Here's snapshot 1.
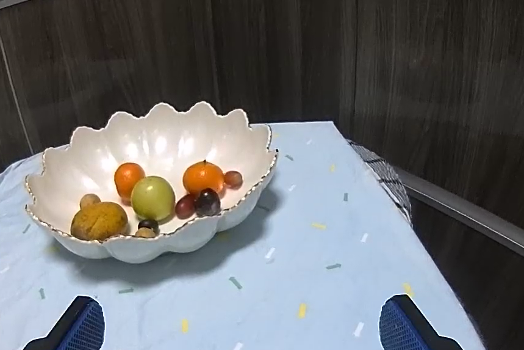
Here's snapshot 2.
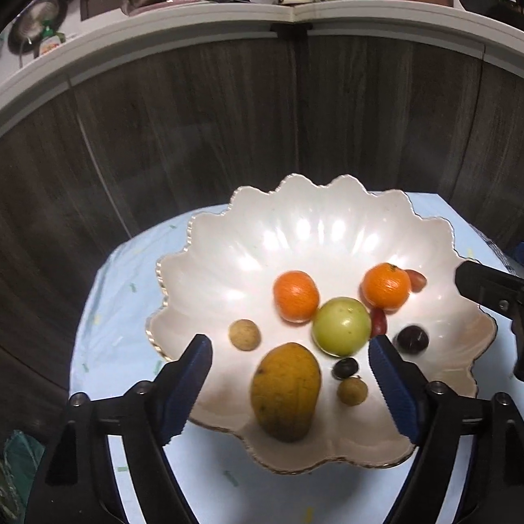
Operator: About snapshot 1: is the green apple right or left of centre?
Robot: Left.
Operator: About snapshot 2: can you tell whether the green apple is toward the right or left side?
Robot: Right.
